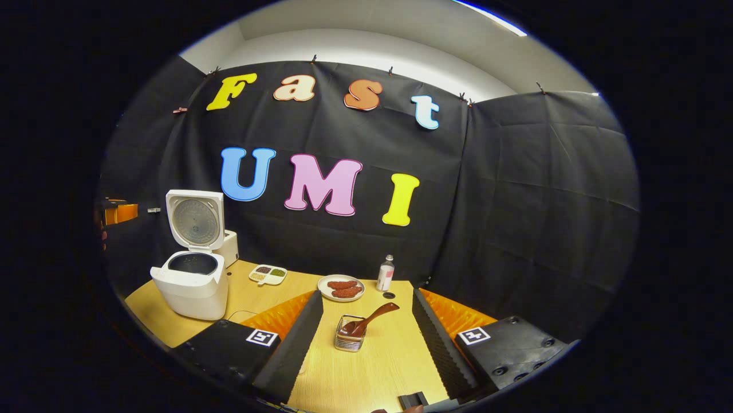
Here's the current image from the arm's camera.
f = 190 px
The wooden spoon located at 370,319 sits 0.41 metres from the camera.
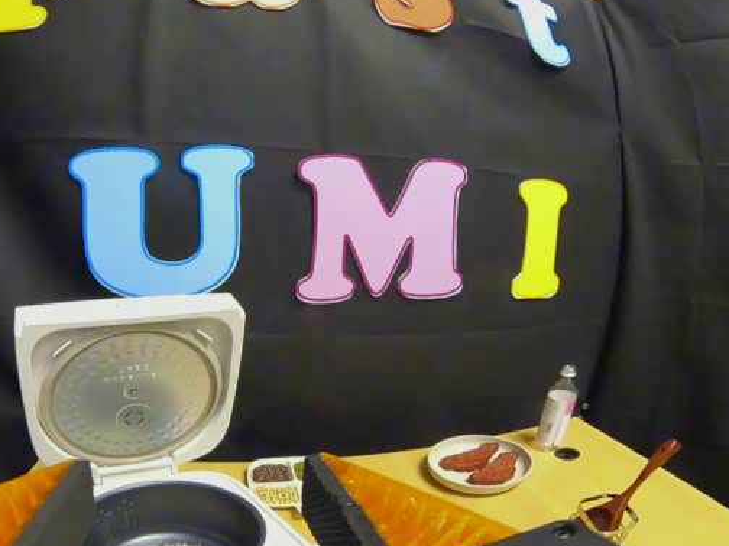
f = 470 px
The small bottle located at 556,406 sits 0.88 metres from the camera.
